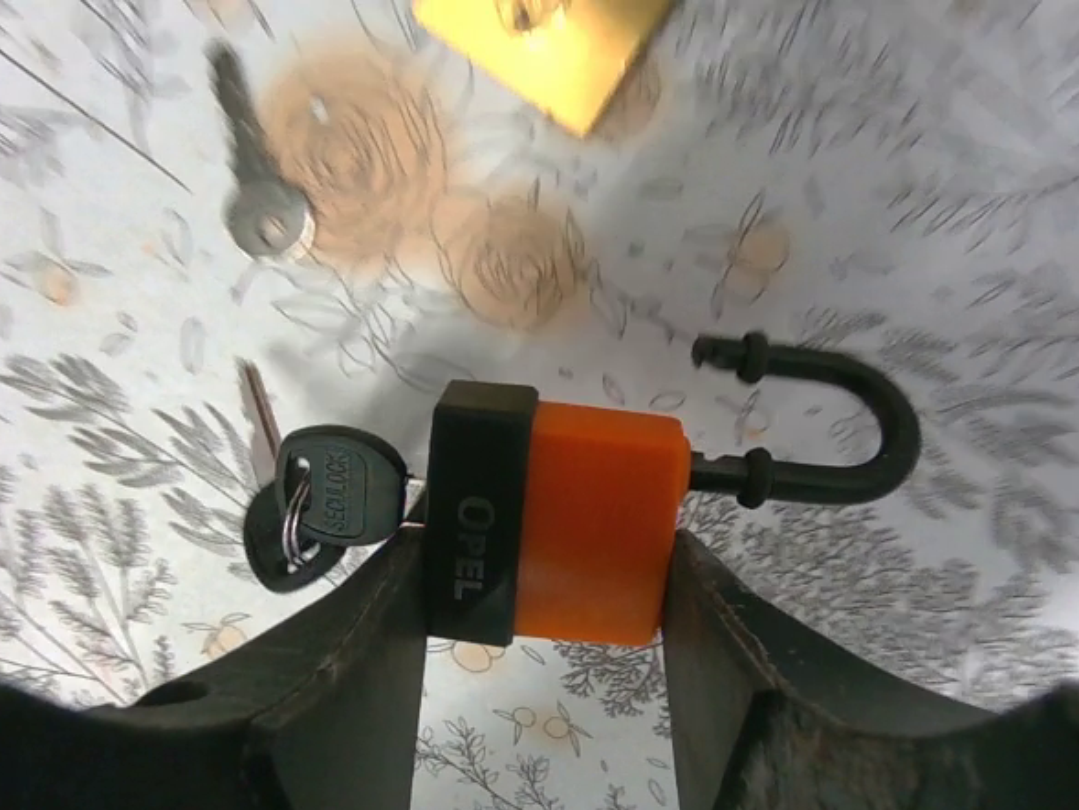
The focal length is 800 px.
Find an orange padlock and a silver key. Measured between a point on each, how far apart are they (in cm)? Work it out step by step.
Orange padlock: at (574, 525), depth ≈ 12.9 cm
Silver key: at (253, 204), depth ≈ 17.2 cm
Offset across the image ≈ 9.5 cm
Depth offset = 17.2 - 12.9 = 4.3 cm
Distance = √(offset across the image² + depth offset²) = √(9.5² + 4.3²) = 10.4 cm
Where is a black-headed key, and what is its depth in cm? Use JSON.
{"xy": [326, 492], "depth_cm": 13.9}
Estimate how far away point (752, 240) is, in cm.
16.3
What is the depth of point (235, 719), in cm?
6.0
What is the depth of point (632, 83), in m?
0.156
